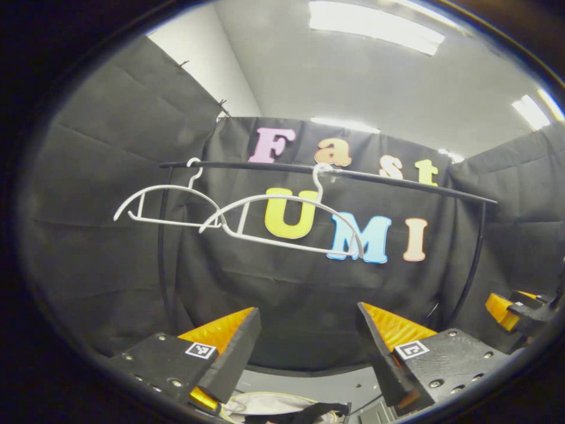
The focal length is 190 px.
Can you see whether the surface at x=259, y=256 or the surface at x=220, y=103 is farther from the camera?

the surface at x=220, y=103

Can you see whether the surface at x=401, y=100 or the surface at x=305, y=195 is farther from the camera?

the surface at x=401, y=100

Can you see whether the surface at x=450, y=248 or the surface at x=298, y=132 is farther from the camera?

the surface at x=298, y=132

